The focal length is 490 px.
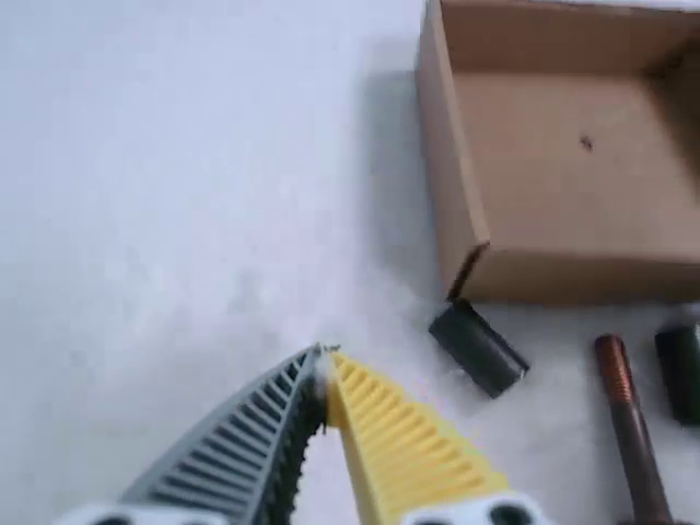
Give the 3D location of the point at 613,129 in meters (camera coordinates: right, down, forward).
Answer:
(0.133, -0.067, 0.252)

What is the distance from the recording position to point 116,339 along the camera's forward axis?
0.628 ft

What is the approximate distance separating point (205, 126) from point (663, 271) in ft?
0.704

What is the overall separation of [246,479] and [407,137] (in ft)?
0.669

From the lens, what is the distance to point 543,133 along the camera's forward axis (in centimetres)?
24.9

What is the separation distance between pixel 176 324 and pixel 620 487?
0.170 metres

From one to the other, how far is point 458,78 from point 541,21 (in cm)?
4.9

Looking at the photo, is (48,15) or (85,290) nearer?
(85,290)

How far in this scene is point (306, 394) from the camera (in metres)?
0.111

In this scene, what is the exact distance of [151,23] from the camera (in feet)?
0.972

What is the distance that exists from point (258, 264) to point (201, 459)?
130mm

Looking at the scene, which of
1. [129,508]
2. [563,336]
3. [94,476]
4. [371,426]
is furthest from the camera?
[563,336]

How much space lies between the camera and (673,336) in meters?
0.181

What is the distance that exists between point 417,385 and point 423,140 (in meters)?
0.126

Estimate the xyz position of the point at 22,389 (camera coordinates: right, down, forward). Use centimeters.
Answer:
(-12.0, 4.7, 18.0)

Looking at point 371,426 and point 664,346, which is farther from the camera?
point 664,346

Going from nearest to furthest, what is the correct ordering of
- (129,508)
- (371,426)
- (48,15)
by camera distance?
(129,508) < (371,426) < (48,15)

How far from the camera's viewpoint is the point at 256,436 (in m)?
0.093

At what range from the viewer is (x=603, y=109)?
0.260m

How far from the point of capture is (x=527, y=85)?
0.875 ft

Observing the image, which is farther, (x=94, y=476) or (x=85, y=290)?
(x=85, y=290)

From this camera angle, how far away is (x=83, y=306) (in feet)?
0.651

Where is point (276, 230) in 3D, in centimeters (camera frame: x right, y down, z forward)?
(-3.4, -1.4, 22.1)
